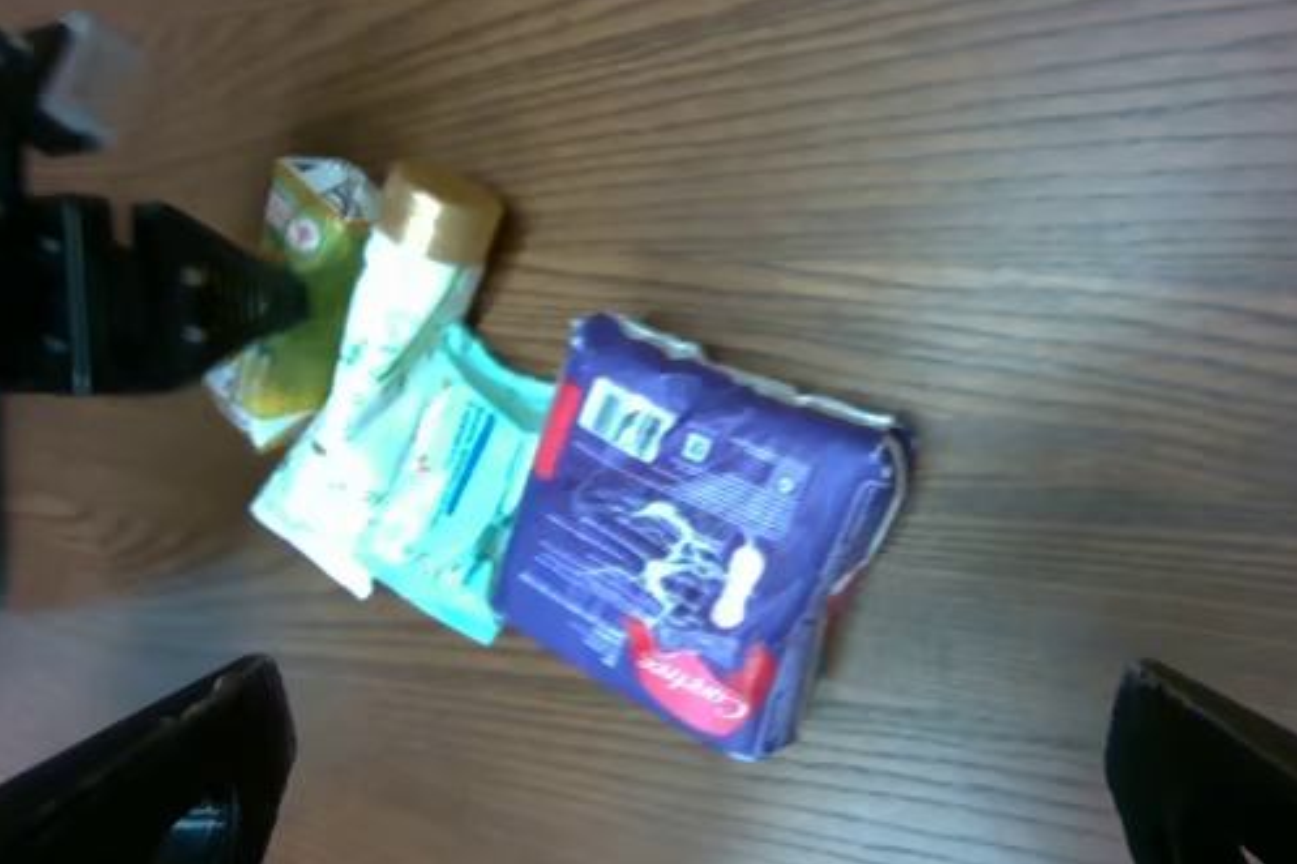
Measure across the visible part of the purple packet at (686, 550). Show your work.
Physical span: about 12.2 cm
Edge pixels: (632, 698), (751, 377)
Apparent span = sqrt((751 - 632)^2 + (698 - 377)^2) = 342 px
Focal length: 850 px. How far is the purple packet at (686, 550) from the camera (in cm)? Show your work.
Depth = focal length * physical span / apparent span = 850 * 12.2 / 342 = 30.3 cm
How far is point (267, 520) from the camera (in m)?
0.43
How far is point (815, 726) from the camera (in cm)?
33.7
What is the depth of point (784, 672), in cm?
28.4
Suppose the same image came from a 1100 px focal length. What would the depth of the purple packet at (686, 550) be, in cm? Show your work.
Depth = focal length * physical span / apparent span = 1100 * 12.2 / 342 = 39.2 cm
